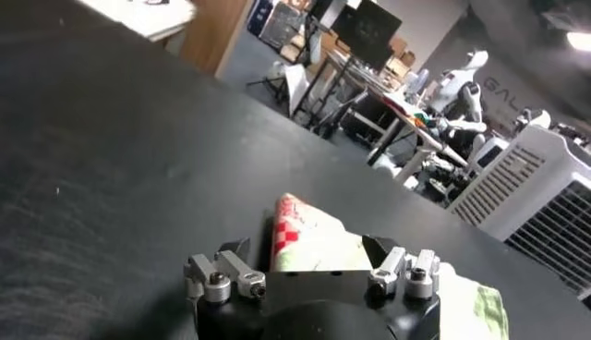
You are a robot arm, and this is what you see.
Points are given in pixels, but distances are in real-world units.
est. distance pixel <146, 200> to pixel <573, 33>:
312.5 inches
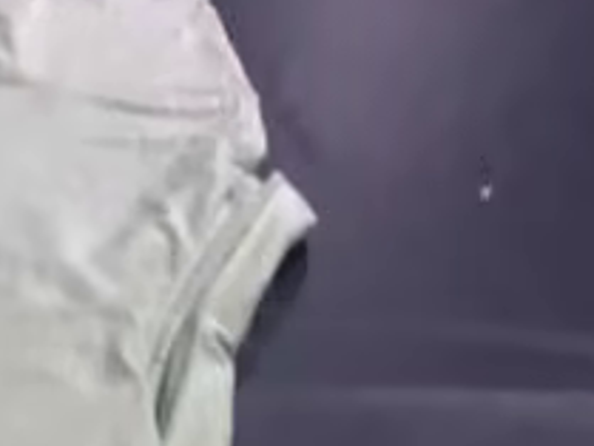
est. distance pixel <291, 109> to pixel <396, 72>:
3.1 inches
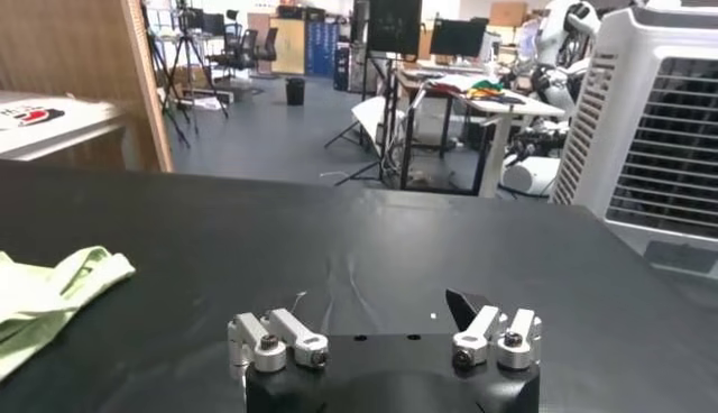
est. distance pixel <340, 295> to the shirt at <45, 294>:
10.7 inches
